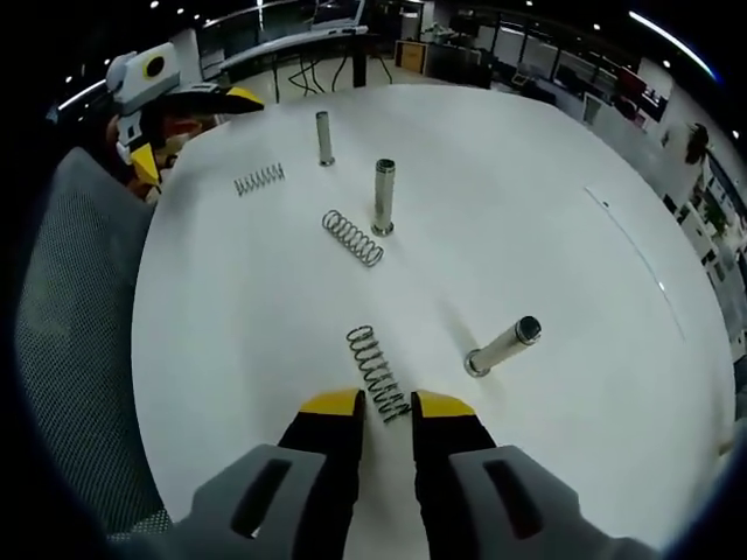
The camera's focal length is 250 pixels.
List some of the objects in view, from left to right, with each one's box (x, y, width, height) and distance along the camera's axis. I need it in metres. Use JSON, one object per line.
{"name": "metal spring", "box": [233, 163, 52, 33], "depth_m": 0.224}
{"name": "silver metal cylinder", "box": [316, 111, 19, 56], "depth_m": 0.226}
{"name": "metal spring", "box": [322, 210, 62, 57], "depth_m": 0.176}
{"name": "metal spring", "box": [347, 326, 64, 98], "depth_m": 0.123}
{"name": "silver metal cylinder", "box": [371, 159, 25, 78], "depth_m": 0.134}
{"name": "silver metal cylinder", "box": [465, 316, 77, 62], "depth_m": 0.085}

